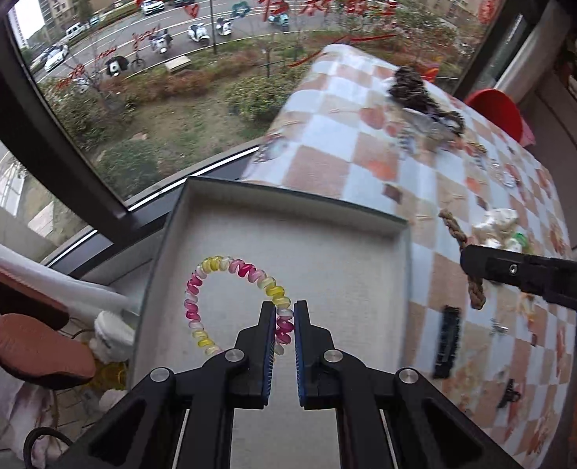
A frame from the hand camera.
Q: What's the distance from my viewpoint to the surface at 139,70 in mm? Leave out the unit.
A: 1812
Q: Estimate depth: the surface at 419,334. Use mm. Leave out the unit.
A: 205
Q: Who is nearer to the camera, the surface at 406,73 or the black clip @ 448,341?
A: black clip @ 448,341
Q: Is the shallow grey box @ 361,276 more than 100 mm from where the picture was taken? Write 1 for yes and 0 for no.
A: 1
